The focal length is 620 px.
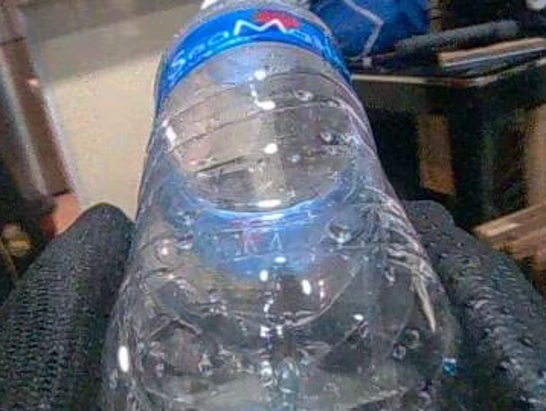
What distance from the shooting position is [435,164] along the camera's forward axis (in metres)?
1.153

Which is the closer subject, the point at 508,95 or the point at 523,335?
the point at 523,335

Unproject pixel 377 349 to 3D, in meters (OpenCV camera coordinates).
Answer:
(0.011, 0.016, 0.072)

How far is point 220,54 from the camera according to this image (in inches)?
4.42

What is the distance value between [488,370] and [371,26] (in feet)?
3.882

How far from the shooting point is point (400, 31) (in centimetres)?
121.2

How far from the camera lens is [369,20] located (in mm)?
1188

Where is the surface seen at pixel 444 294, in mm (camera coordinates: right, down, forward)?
(20, 10, 77)

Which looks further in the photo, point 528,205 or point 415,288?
point 528,205

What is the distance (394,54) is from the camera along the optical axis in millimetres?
1155

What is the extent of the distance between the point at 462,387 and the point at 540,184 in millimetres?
1020

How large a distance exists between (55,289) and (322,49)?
0.229ft

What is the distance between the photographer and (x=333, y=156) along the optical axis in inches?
3.59

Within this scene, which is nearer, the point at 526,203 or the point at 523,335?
the point at 523,335

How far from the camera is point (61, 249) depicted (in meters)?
0.079

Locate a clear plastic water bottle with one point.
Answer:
[276,321]

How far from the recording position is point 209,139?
0.319 feet
